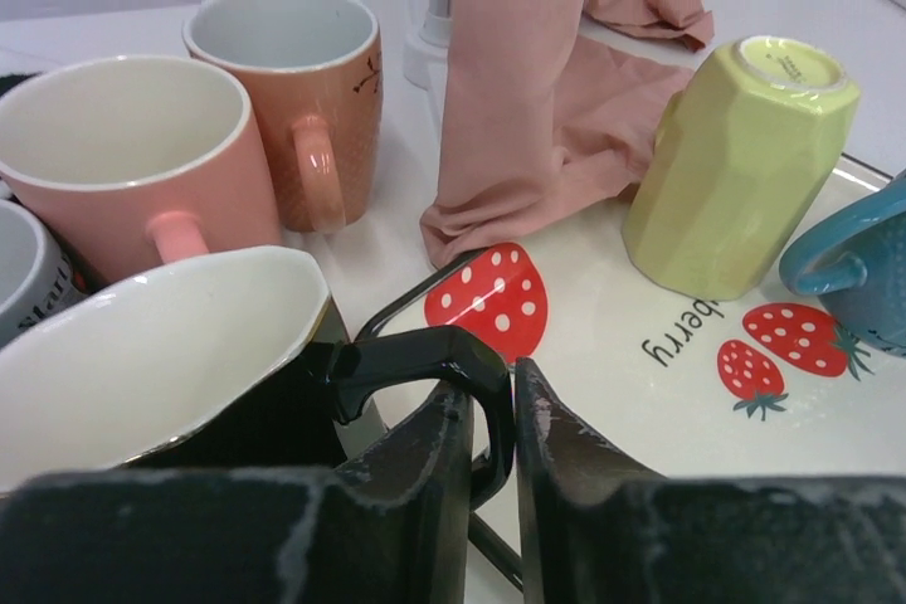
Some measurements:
Looking at the image, does the strawberry tray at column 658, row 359 sit to the right of the end effector? Return JSON.
Answer: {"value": true}
how far till the fingertips are even with the strawberry tray
Give it in centimeters. Return JSON.
Answer: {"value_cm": 6.6}
